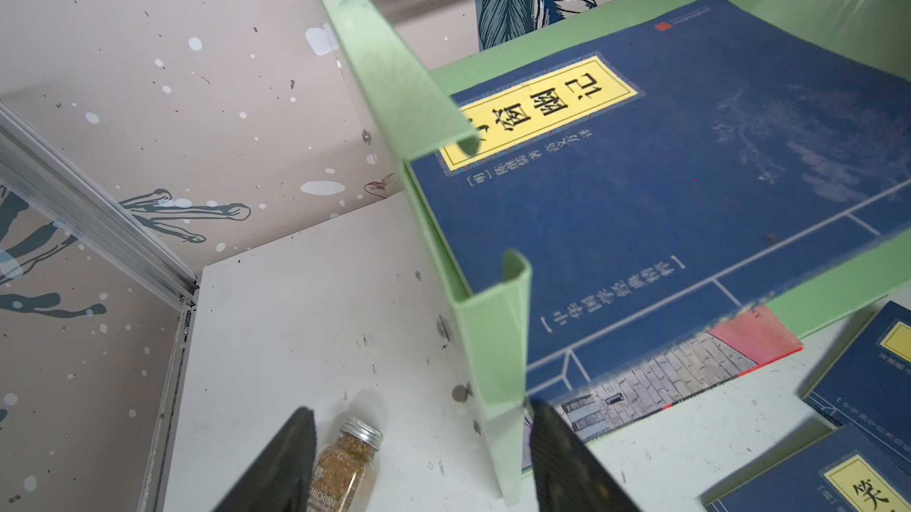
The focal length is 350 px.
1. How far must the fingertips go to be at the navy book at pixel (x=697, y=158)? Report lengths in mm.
The Euclidean distance from the gripper fingertips to the navy book at pixel (x=697, y=158) is 136 millimetres.
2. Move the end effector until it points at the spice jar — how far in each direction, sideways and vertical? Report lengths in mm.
For the TCP to aim directly at the spice jar, the required in-plane correction is 62 millimetres to the left and 229 millimetres down.
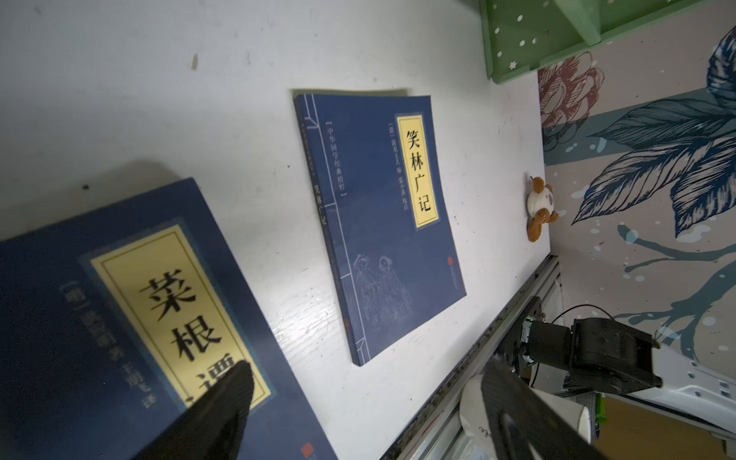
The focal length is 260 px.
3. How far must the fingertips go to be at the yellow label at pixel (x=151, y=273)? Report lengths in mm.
The Euclidean distance from the gripper fingertips to the yellow label at pixel (x=151, y=273) is 96 millimetres.
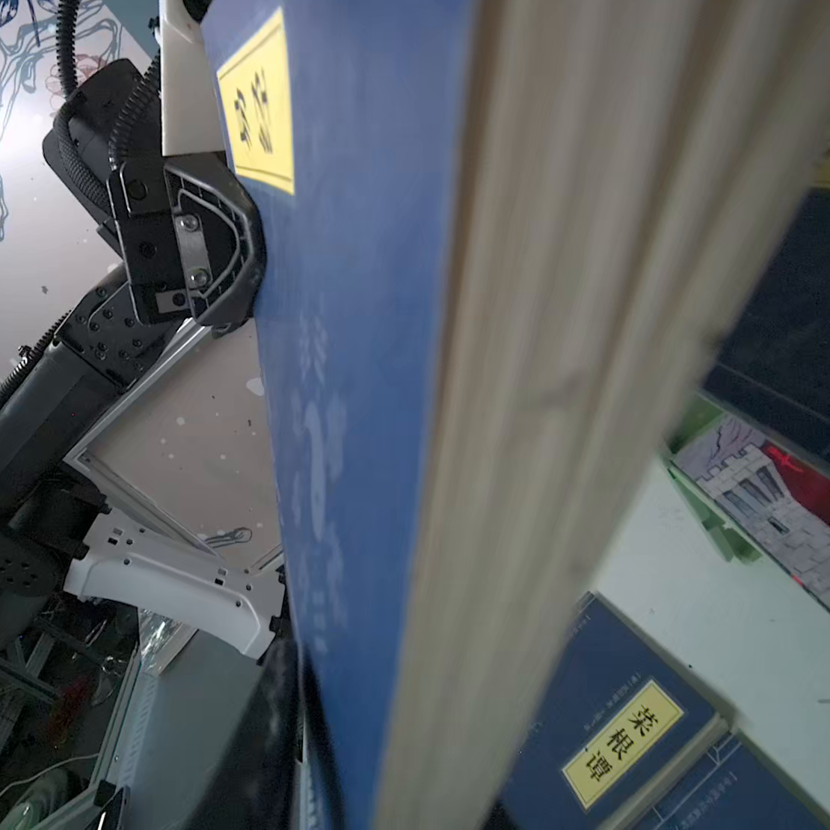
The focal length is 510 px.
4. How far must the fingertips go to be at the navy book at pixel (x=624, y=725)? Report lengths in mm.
The Euclidean distance from the gripper fingertips to the navy book at pixel (x=624, y=725) is 387 millimetres.
